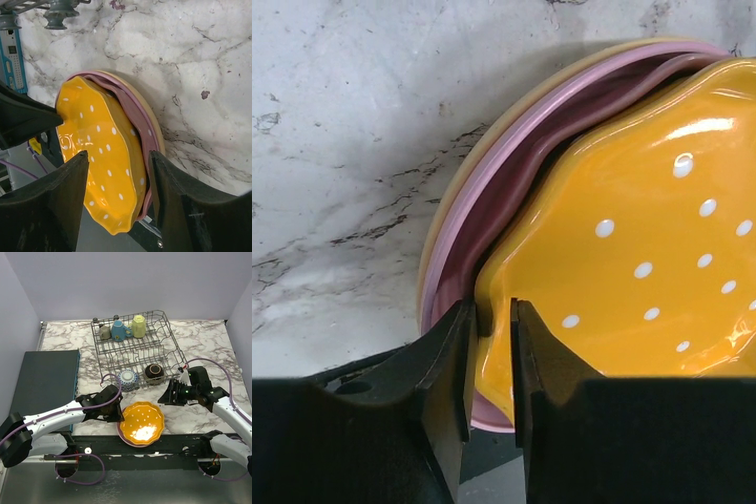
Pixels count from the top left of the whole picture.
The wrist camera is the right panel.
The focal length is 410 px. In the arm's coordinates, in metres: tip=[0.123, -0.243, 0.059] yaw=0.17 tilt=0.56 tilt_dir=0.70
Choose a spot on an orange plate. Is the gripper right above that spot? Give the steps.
Orange plate: pixel (698, 242)
Spot straight below the gripper: (494, 309)
Offset right in the picture ≈ 0.093 m
Offset up in the picture ≈ 0.005 m
Picture right, in the arm's axes = (cos(yaw), sin(yaw)) = (cos(0.17), sin(0.17)) = (0.986, 0.169)
Picture up, in the arm's axes = (-sin(yaw), cos(yaw)) = (-0.169, 0.986)
Move = offset right × picture right + offset up × picture up = 0.093 × (0.986, 0.169) + 0.005 × (-0.169, 0.986) = (0.091, 0.021) m
Target = tip + move = (0.123, -0.243) + (0.091, 0.021) = (0.214, -0.222) m
Length of the move = √(0.091² + 0.021²) = 0.093 m
Lined up (within 0.02 m)? 0.093 ≥ 0.02, so no
